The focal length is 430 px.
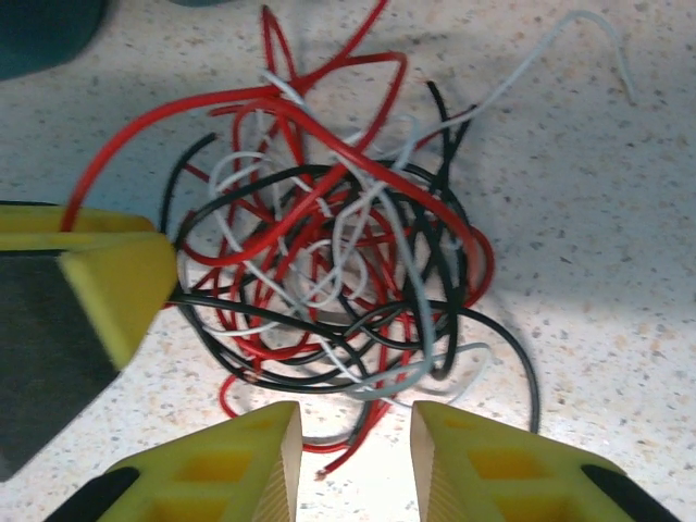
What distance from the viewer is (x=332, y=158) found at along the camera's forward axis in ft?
0.61

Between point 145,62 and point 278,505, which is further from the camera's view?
point 145,62

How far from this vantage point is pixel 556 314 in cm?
16.4

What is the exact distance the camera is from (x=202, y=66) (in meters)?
0.21

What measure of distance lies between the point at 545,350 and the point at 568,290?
0.97 inches

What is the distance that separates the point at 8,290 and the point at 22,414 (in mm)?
30

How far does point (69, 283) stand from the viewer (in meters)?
0.10

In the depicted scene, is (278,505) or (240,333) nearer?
(278,505)

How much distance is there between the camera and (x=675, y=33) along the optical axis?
0.501ft

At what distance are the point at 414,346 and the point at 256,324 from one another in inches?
2.61

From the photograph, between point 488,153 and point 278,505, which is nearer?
point 278,505

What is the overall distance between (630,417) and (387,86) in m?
0.16

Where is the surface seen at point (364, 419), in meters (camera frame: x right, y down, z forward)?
(0.006, 0.065, 0.179)

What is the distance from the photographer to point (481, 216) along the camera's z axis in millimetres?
171

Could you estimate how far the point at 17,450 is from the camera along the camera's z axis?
0.10m

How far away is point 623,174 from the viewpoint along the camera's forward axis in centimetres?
15.7

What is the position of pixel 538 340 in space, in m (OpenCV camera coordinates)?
(0.074, 0.029, 0.165)
